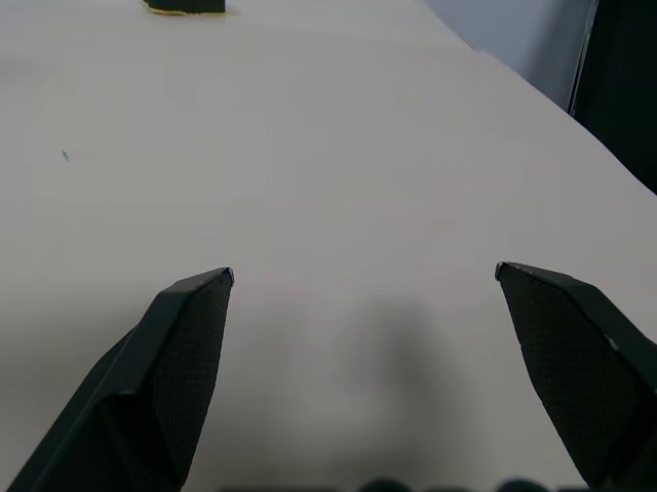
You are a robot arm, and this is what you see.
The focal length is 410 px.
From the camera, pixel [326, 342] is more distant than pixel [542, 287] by 4.7 centimeters.
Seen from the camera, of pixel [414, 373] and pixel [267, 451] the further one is pixel [414, 373].
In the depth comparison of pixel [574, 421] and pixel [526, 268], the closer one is pixel [574, 421].
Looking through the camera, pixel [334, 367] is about 12.3 centimeters away.
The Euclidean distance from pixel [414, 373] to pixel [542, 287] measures 5.5 centimeters.
